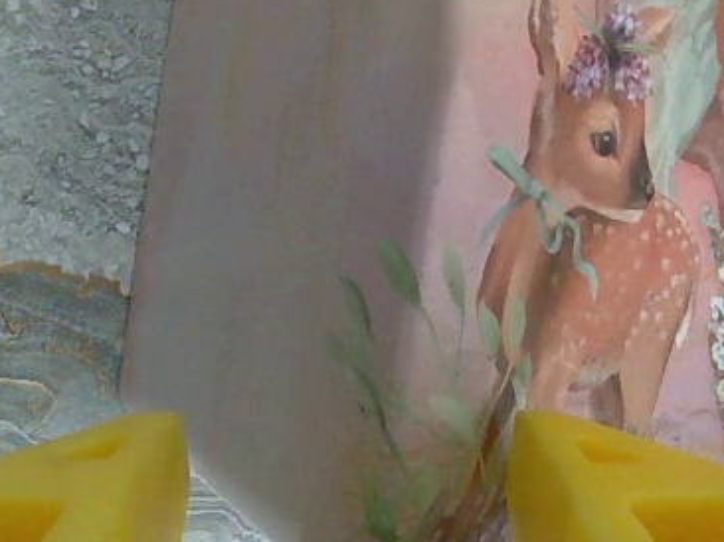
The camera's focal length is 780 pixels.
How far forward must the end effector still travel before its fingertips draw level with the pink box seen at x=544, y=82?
2.1 centimetres
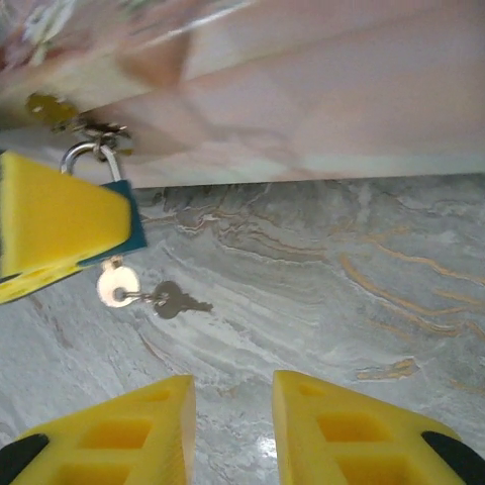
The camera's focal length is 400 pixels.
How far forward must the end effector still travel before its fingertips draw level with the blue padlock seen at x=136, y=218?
5.6 centimetres
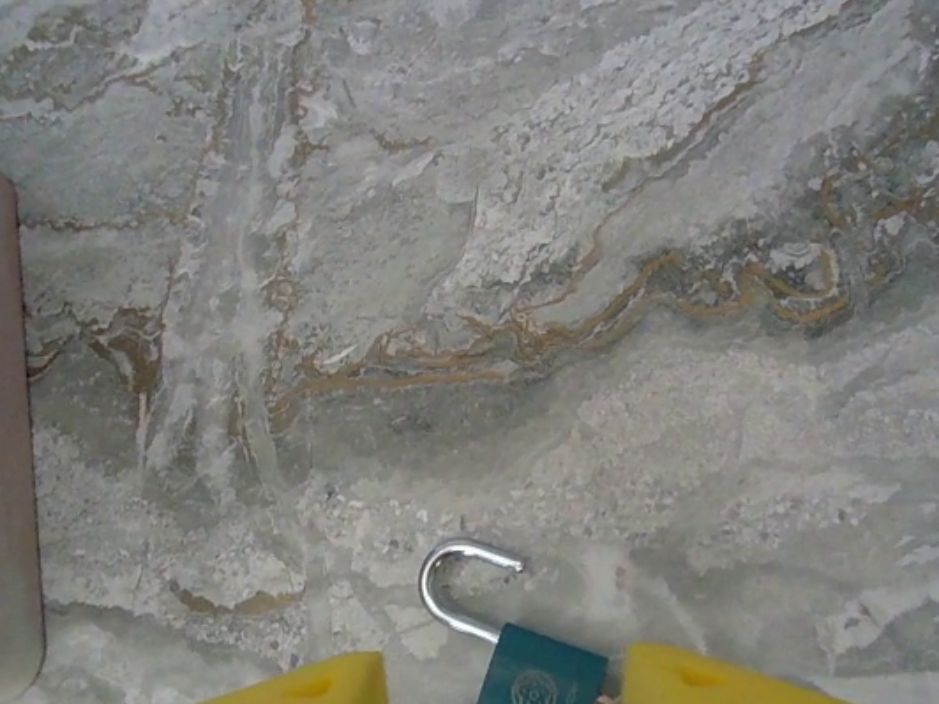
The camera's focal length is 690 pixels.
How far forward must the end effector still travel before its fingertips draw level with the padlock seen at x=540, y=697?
4.0 centimetres
